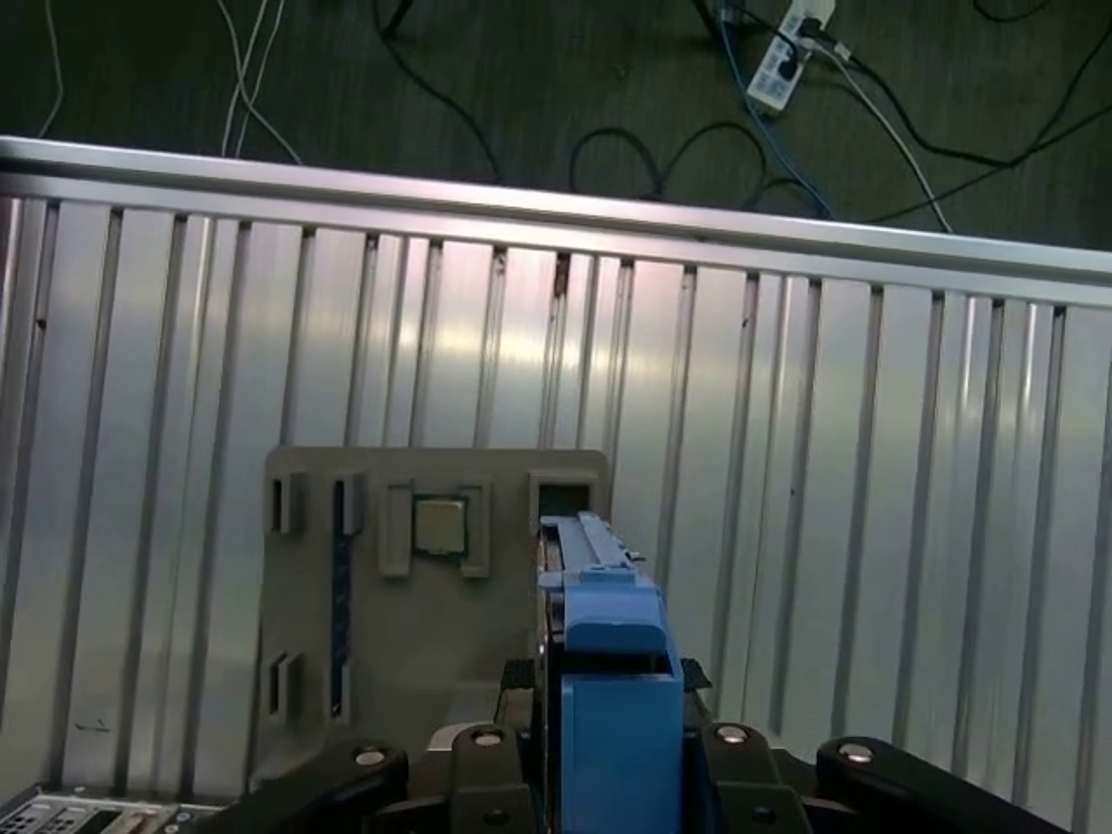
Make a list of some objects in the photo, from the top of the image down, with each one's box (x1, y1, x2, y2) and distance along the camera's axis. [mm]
1. white power strip: [747, 0, 836, 113], 1275 mm
2. black cable: [568, 120, 768, 205], 1288 mm

